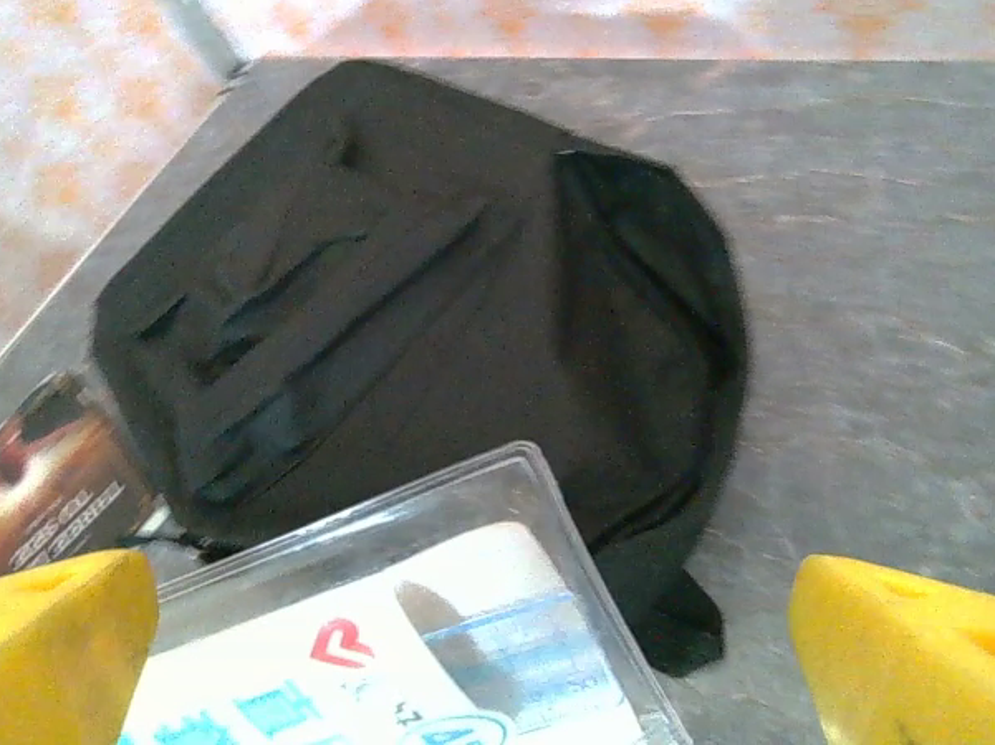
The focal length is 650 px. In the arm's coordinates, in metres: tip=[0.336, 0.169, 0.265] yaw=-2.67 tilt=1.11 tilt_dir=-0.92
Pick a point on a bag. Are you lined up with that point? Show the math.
Bag: pixel (422, 280)
Spot straight below the gripper: (668, 732)
Gap right in the image ~ -0.085 m
Gap up in the image ~ 0.208 m
Image right, in the arm's axes = (cos(yaw), sin(yaw)) = (cos(-2.67), sin(-2.67)) = (-0.891, -0.454)
Image up, in the arm's axes = (-sin(yaw), cos(yaw)) = (0.454, -0.891)
Move = gap right * image right + gap up * image up = -0.085 * (-0.891, -0.454) + 0.208 * (0.454, -0.891) = (0.170, -0.147) m
Target = tip + move = (0.336, 0.169) + (0.170, -0.147) = (0.506, 0.022) m
Length of the move = sqrt(0.170**2 + (-0.147)**2) = 0.225 m
Lined up (within 0.02 m)? 0.225 >= 0.02, so no
